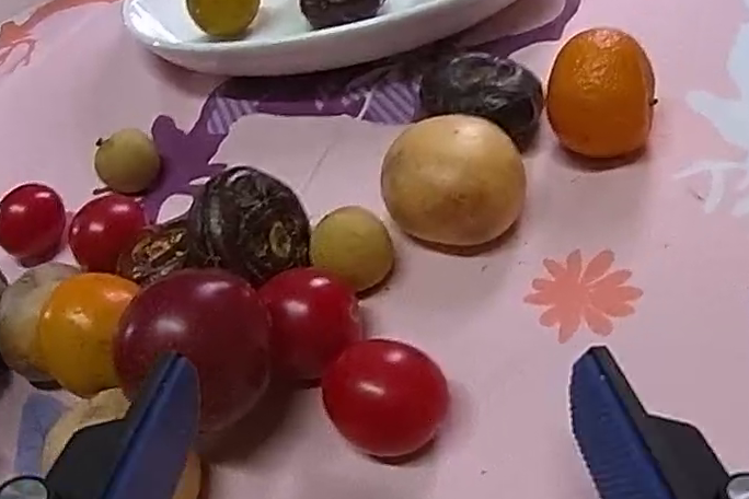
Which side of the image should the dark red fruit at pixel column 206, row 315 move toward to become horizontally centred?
right
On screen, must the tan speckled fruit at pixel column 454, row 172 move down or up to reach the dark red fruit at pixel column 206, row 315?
down
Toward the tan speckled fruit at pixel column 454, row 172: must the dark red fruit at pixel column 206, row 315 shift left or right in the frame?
right
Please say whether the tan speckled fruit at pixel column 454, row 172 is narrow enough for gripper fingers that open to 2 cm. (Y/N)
N
